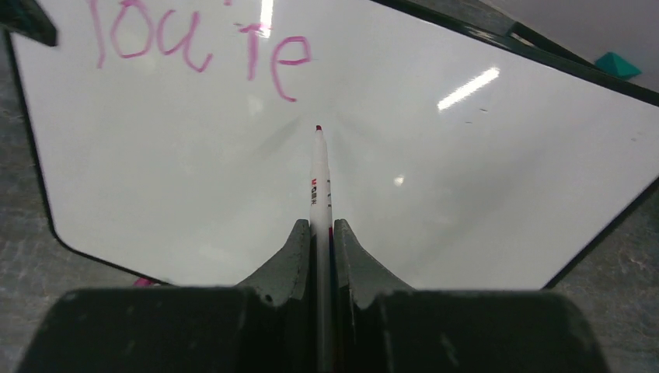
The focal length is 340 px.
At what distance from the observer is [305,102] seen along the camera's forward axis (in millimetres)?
209

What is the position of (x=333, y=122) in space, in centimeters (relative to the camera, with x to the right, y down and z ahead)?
(0.4, -4.1, 21.2)

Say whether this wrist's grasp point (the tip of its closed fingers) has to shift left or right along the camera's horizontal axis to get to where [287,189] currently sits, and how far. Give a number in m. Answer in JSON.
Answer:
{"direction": "left", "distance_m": 0.029}

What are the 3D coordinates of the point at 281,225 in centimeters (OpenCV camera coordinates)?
(-3.6, 3.0, 26.4)

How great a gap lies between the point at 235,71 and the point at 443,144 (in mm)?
136

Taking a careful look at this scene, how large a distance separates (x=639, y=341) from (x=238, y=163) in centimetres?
49.8

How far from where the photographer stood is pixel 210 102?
0.723 feet

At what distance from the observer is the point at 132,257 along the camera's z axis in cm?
31.6

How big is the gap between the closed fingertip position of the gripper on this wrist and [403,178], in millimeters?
93

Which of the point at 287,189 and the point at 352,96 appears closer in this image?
the point at 352,96

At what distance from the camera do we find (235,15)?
189 millimetres

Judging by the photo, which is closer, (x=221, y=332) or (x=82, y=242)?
(x=221, y=332)

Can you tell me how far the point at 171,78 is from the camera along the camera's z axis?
8.51 inches

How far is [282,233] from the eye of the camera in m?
0.269

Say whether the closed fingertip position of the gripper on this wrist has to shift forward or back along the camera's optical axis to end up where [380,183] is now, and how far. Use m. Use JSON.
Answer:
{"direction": "forward", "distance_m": 0.080}

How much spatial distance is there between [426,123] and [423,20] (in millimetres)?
57

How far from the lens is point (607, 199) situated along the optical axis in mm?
208

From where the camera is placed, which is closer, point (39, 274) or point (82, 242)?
point (82, 242)

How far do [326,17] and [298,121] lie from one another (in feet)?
0.208

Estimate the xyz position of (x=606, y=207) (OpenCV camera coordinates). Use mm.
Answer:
(177, 12, 211)

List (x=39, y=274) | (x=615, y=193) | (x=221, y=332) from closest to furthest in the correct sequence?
(x=221, y=332) < (x=615, y=193) < (x=39, y=274)

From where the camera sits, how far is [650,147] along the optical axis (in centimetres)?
18.8

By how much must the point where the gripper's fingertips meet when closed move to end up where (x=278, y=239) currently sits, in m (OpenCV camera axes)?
(-0.039, 0.025, 0.123)

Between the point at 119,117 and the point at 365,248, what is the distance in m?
0.205

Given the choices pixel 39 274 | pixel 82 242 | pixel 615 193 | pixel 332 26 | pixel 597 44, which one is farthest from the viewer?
pixel 597 44

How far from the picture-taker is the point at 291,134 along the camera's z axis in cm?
22.2

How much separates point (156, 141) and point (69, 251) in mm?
203
